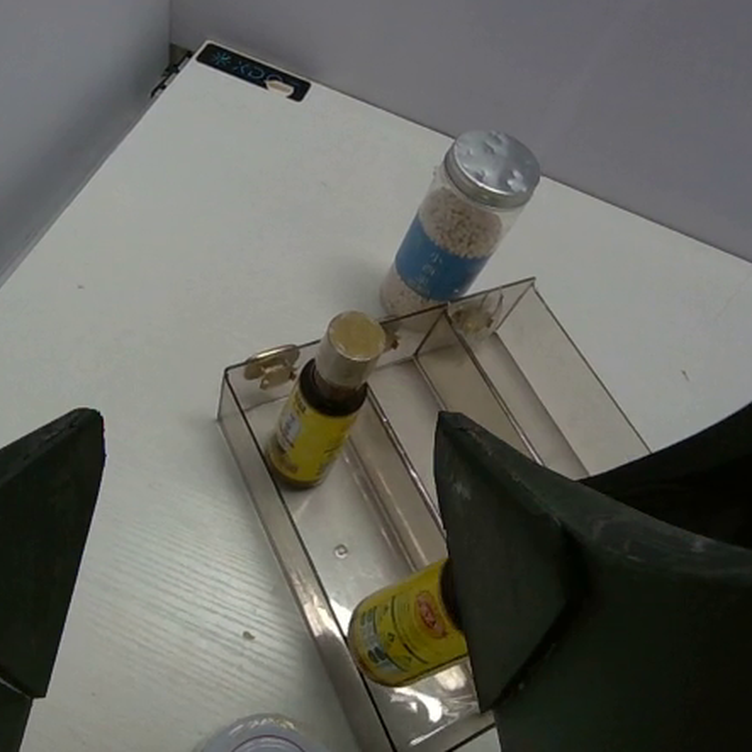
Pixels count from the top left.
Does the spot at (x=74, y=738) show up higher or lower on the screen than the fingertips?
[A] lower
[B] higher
A
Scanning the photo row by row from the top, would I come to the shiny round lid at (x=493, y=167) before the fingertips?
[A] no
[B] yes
B
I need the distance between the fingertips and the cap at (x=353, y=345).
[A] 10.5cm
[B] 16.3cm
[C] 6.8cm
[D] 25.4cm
B
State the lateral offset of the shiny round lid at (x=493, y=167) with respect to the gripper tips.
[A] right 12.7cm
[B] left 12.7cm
A
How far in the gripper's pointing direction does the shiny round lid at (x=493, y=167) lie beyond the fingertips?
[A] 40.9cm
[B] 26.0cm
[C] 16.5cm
B
